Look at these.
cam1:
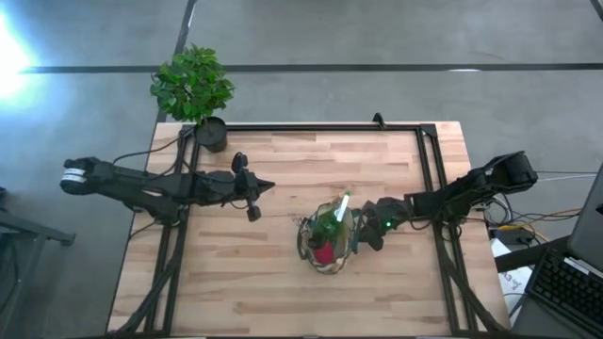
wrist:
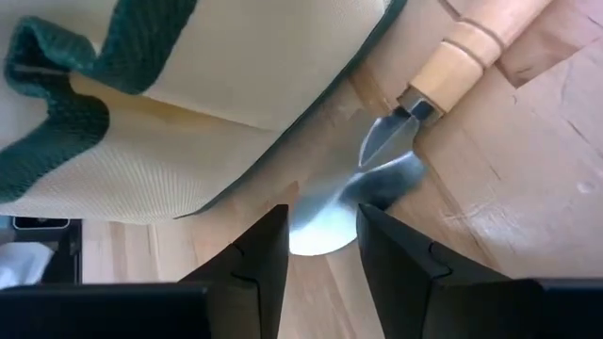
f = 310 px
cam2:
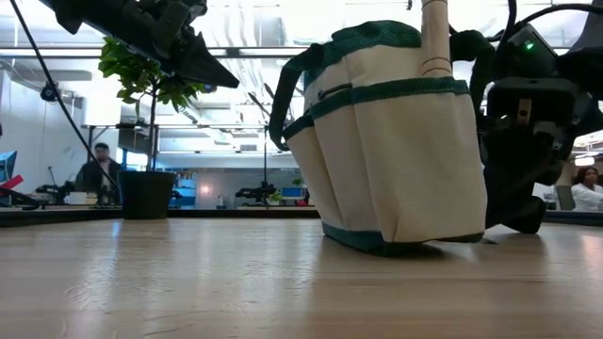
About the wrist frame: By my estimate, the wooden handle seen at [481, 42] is 3 in from the camera.
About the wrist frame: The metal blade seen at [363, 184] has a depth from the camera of 4 in.
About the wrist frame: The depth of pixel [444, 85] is 4 in.
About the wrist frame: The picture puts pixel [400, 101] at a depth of 4 in.
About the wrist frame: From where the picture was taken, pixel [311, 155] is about 5 in away.
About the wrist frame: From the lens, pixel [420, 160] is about 4 in away.
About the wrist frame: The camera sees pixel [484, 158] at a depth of 3 in.
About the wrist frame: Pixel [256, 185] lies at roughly 6 in from the camera.
